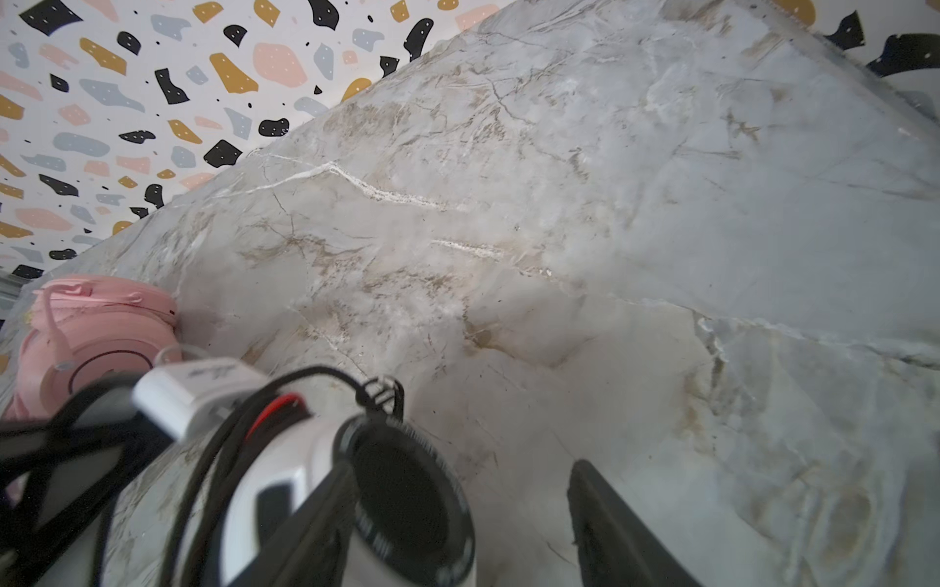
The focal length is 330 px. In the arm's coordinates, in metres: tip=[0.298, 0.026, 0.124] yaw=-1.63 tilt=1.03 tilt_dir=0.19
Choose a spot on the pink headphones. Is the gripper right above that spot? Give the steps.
Pink headphones: pixel (103, 323)
Spot straight below the gripper: (534, 482)
Offset right in the image ≈ -0.336 m
Offset up in the image ≈ 0.114 m
Image right, in the arm's axes = (cos(yaw), sin(yaw)) = (cos(-1.63), sin(-1.63)) = (-0.059, -0.998)
Image up, in the arm's axes = (-sin(yaw), cos(yaw)) = (0.998, -0.059)
Move = offset right · image right + offset up · image up = -0.336 · (-0.059, -0.998) + 0.114 · (0.998, -0.059) = (0.134, 0.329) m
Goal = tip + move = (0.298, 0.026) + (0.134, 0.329) = (0.432, 0.355) m
Distance to move = √(0.134² + 0.329²) = 0.355 m
Lined up (within 0.02 m)? 0.355 ≥ 0.02, so no
